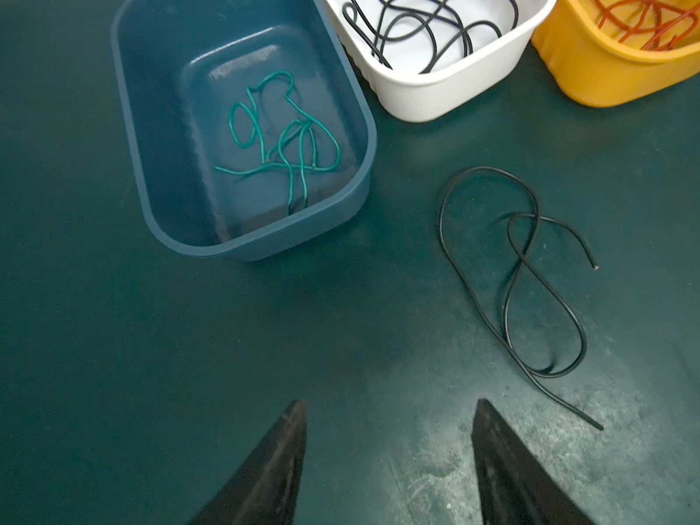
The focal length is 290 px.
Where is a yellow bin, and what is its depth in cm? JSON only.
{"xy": [607, 73], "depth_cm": 22.6}
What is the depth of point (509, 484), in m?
0.074
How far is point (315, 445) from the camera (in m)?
0.213
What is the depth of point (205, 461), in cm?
21.4
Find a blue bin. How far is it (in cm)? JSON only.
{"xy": [192, 50], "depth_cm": 28.9}
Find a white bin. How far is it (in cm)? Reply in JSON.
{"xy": [417, 97], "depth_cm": 23.0}
